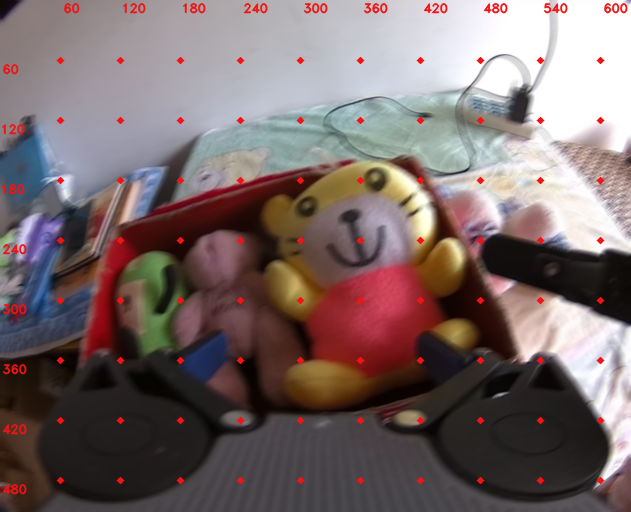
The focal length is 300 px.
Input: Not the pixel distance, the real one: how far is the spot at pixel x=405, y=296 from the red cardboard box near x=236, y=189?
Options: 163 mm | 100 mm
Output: 163 mm
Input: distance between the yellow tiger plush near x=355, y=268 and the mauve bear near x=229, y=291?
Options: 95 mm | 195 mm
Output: 95 mm
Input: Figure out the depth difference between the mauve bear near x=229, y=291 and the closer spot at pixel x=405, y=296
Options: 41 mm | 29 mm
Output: 29 mm
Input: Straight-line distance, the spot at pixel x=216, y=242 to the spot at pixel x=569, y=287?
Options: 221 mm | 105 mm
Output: 221 mm
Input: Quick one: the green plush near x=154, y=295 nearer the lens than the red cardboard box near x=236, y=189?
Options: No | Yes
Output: Yes
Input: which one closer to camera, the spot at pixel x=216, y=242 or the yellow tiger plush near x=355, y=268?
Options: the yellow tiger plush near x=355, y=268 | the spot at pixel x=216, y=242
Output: the yellow tiger plush near x=355, y=268
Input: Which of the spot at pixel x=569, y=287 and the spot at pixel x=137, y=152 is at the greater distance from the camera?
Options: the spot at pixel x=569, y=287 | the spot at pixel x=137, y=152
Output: the spot at pixel x=137, y=152
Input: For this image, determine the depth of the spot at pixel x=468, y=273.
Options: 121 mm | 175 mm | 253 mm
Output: 175 mm
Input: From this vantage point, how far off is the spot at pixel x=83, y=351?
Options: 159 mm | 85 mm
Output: 159 mm
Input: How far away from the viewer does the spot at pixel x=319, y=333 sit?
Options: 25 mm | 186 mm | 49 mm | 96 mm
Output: 186 mm
